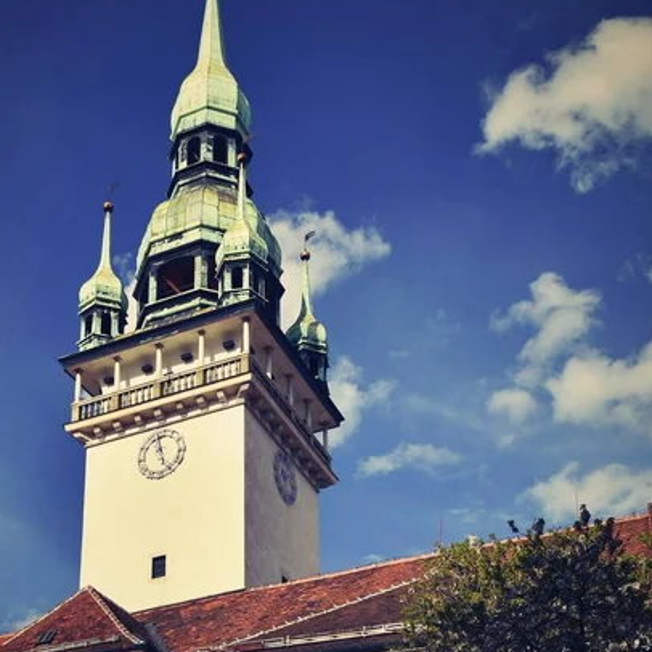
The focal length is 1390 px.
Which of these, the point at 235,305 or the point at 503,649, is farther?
the point at 235,305

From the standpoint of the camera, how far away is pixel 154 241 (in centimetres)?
5376

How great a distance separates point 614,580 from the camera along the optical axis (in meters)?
19.3

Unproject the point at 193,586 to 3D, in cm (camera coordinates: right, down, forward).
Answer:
(-418, 825, 4354)

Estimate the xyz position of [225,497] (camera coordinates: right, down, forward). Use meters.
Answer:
(-3.24, 5.52, 44.64)

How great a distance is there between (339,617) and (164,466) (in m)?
20.2

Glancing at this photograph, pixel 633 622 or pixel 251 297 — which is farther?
pixel 251 297

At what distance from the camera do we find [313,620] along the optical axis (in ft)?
89.9

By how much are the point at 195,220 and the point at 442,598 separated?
114ft

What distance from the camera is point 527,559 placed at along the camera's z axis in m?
19.8

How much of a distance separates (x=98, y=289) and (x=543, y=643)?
36.6 m

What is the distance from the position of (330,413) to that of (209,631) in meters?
18.9

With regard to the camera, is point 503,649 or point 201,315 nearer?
point 503,649

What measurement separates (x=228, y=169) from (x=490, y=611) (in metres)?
39.4

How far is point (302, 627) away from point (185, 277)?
28.1 m

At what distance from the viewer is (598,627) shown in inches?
750

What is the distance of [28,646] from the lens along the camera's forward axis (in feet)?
113

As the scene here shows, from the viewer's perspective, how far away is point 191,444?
46374 millimetres

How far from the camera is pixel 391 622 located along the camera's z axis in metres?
26.0

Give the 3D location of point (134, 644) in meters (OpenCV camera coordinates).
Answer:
(-4.53, 7.54, 32.44)

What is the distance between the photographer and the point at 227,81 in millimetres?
59966
